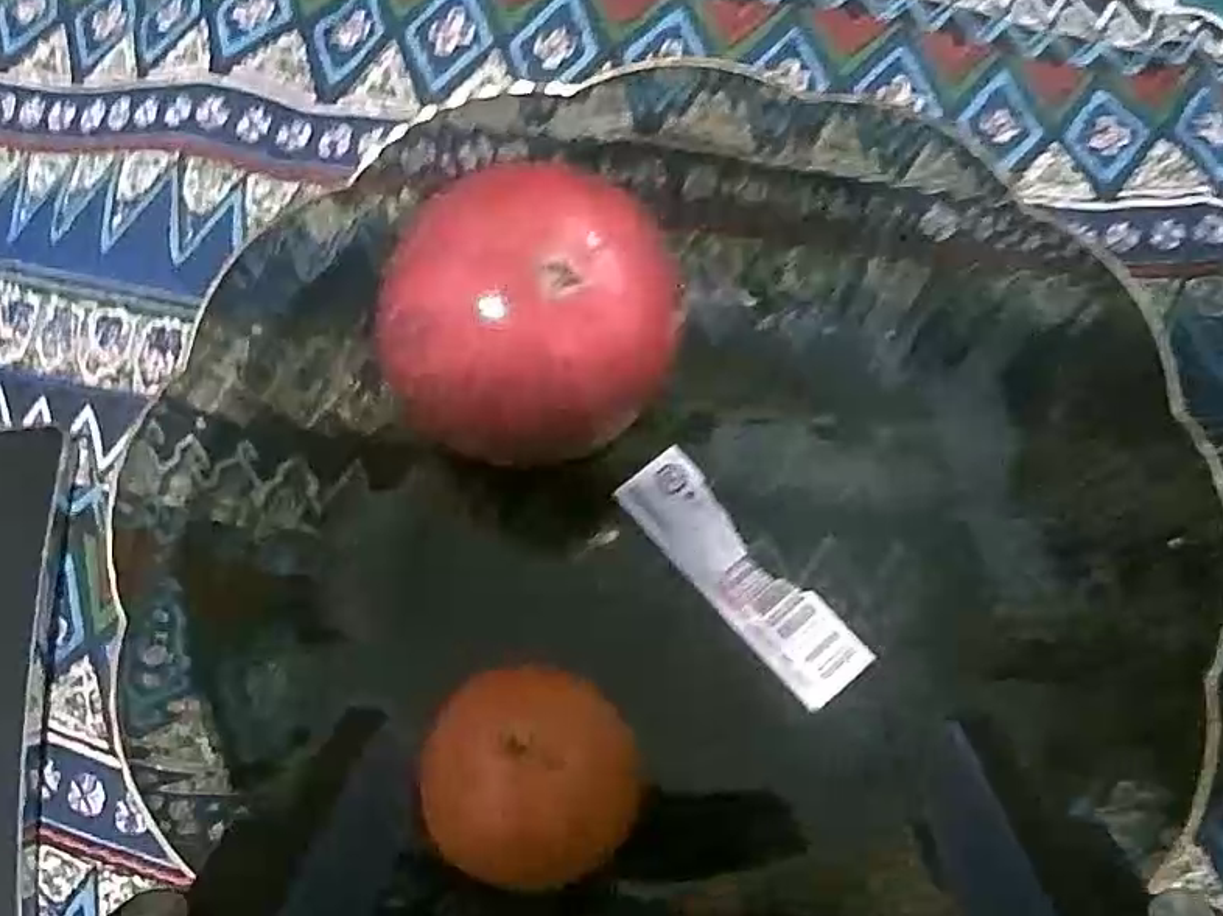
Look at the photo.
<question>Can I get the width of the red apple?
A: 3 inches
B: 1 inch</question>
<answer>A</answer>
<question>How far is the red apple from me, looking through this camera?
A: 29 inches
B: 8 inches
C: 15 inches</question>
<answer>B</answer>
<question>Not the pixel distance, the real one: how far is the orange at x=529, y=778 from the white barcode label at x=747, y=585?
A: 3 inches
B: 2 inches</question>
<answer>A</answer>
